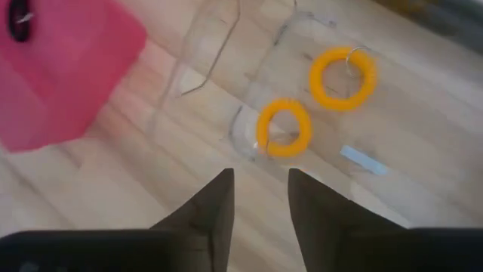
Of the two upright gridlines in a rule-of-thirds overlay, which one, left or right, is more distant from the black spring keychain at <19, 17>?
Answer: right
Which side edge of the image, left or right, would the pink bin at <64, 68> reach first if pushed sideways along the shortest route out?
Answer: left
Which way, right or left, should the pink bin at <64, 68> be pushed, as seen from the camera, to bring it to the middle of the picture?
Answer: right
